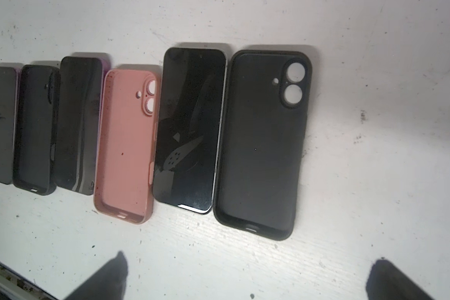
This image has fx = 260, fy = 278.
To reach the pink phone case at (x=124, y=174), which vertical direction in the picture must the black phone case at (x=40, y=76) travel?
Down.
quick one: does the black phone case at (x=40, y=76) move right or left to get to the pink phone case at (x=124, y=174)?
Right.
